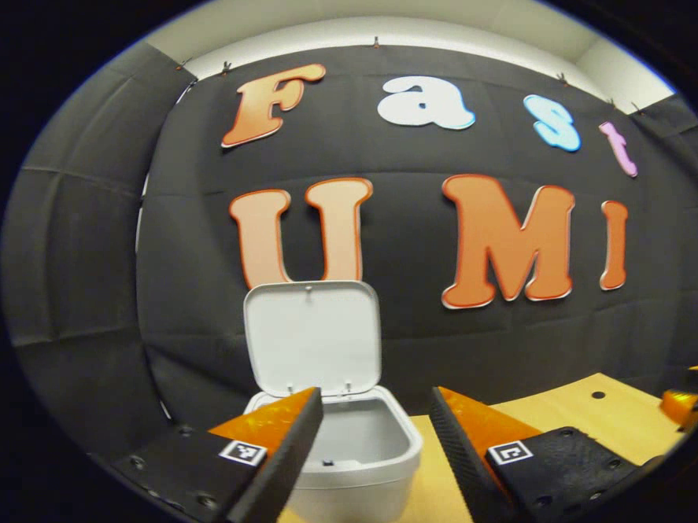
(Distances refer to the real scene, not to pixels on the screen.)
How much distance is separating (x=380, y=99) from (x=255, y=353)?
697 mm

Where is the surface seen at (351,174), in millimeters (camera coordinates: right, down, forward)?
(2, -219, 526)

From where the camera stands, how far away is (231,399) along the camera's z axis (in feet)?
1.858

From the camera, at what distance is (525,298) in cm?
48.7

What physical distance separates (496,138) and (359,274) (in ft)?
1.699

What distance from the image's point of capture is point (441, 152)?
0.502 metres

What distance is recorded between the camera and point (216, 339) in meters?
0.560

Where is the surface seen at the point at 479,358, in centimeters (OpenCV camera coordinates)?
(32.1, 27.2, 52.1)

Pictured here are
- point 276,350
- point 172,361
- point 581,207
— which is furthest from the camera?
point 172,361

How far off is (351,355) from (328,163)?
45.2 centimetres

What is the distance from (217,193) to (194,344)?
449 millimetres

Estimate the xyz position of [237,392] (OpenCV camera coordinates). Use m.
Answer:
(-0.327, 0.405, 0.569)

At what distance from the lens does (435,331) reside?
0.520 m

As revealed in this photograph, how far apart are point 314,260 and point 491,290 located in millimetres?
400

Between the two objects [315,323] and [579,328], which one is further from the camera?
[579,328]

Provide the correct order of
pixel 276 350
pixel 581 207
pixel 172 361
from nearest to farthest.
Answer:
1. pixel 276 350
2. pixel 581 207
3. pixel 172 361

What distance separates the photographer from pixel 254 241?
1.801 feet

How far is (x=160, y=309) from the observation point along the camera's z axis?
54.9 centimetres

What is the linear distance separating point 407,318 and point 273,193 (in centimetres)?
43.8

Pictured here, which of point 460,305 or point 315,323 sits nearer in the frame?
point 315,323

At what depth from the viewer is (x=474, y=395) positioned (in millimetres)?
540

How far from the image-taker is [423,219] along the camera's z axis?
1.653ft
